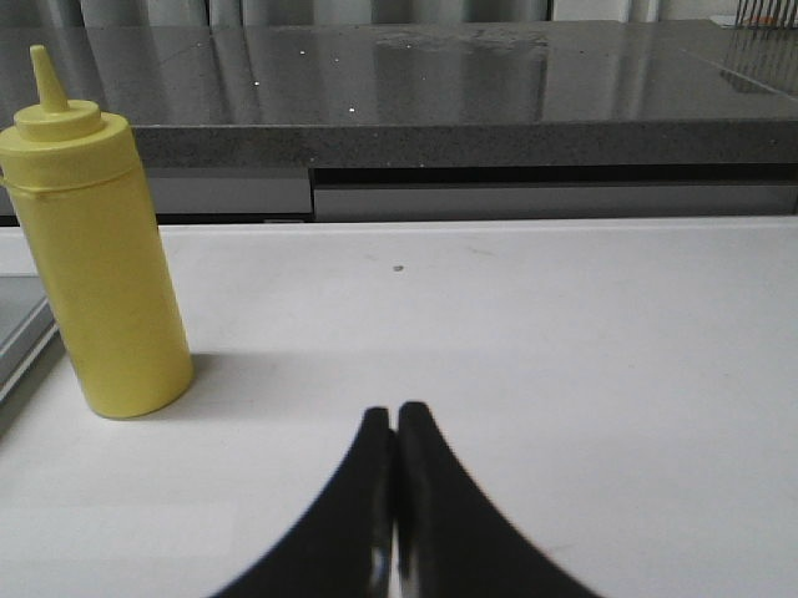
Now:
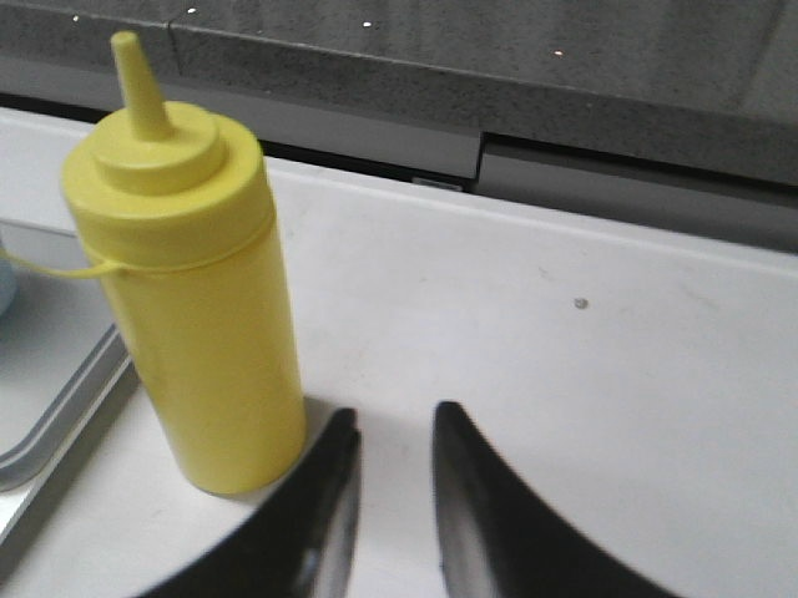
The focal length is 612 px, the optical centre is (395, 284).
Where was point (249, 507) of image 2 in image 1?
[153, 418]
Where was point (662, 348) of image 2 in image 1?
[458, 282]
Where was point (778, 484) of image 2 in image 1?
[539, 336]
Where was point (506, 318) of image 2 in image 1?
[344, 285]
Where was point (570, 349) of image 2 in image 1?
[392, 294]
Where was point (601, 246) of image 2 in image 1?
[412, 236]
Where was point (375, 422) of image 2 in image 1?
[249, 357]
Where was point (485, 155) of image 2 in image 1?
[315, 191]
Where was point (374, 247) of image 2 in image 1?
[238, 263]
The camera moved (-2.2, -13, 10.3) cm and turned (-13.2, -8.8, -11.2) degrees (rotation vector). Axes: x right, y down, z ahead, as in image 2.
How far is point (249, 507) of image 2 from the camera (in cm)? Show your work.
Match in image 1: (153, 418)
Lens distortion: small
With the camera's turn undone = (153, 418) rotated by (13.2, 8.8, 11.2) degrees = (252, 235)
Parallax in y = 235 − 507 = -272 px
Pixels from centre = 235 − 284 = -49 px
Depth = (focal length × move down − pixels from centre × move ahead) / parallax = (612 × (-13) − (-49) × 10.3) / (-272) = (-7956 − (-504.7)) / (-272) = -7451.3 / (-272) = 27.4 cm
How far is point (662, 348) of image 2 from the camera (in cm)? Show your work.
Match in image 1: (458, 282)
Lens distortion: small
With the camera's turn undone = (458, 282) rotated by (13.2, 8.8, 11.2) degrees = (571, 160)
Parallax in y = 160 − 348 = -188 px
Pixels from centre = 160 − 284 = -124 px
Depth = (focal length × move down − pixels from centre × move ahead) / parallax = (612 × (-13) − (-124) × 10.3) / (-188) = (-7956 − (-1277.2)) / (-188) = -6678.8 / (-188) = 35.5 cm
